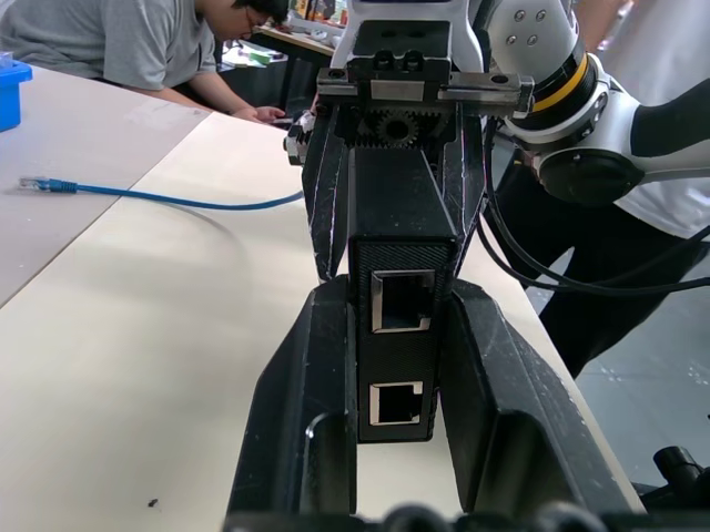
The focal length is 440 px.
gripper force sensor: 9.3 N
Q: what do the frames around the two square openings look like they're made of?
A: shiny metal
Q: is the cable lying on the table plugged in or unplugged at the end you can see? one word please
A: unplugged
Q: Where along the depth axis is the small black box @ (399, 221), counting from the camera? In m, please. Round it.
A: 0.08 m
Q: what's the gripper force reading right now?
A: the gripper force sensor reads 9.3 N.
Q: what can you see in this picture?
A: there's a black gripper holding a black box with two ports, a blue cable on a pale table, part of a robot arm, a blue bin and a couple of people.
